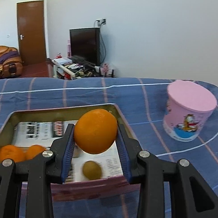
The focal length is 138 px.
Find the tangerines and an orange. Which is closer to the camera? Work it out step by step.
Tangerines: pixel (11, 154), depth ≈ 14.9 cm
Orange: pixel (95, 131), depth ≈ 10.1 cm
Depths: 10.1 < 14.9
Closer: orange
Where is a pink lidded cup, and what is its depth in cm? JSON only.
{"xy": [189, 110], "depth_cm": 17.5}
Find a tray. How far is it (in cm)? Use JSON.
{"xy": [3, 128], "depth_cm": 18.3}
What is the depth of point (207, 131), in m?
0.202
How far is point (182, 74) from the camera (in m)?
0.850
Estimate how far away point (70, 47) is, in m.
2.073
